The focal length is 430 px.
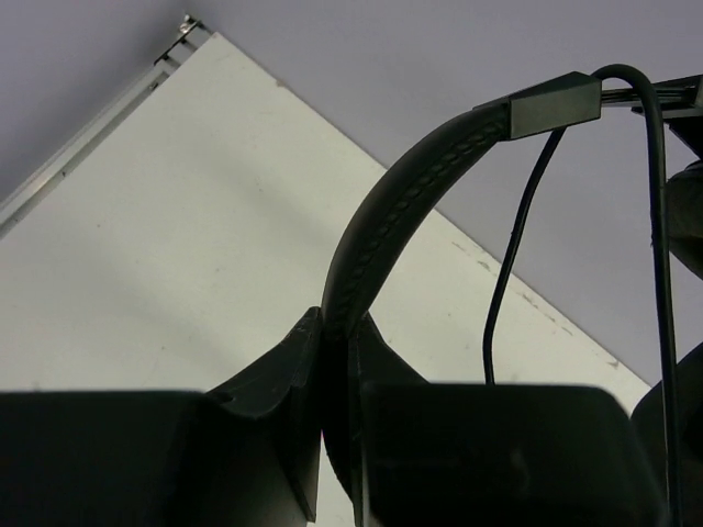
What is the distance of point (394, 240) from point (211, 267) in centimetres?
36.8

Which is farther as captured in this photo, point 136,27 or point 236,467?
point 136,27

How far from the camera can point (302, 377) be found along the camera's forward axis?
88 mm

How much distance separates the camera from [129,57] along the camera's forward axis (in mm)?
450

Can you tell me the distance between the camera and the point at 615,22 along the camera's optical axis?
0.835 feet

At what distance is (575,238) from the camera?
42.9 centimetres

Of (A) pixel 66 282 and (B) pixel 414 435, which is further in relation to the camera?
(A) pixel 66 282

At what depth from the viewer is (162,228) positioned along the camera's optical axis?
0.437 metres

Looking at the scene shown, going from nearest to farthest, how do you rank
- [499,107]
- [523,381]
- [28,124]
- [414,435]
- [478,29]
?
[414,435]
[499,107]
[478,29]
[28,124]
[523,381]

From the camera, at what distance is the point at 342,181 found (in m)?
0.501

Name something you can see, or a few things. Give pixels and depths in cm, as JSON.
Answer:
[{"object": "padded headband", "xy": [398, 198], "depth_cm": 11.2}]

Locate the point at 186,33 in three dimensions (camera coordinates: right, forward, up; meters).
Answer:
(-0.193, 0.487, 0.271)

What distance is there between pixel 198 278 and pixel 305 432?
0.383 meters

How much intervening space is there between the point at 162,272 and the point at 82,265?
7.2 centimetres

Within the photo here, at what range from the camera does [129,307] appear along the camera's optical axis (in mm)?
417

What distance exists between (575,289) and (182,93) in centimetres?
49.6

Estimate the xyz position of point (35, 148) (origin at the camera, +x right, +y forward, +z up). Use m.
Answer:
(-0.311, 0.414, 0.118)

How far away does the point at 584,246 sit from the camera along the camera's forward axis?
0.431 meters
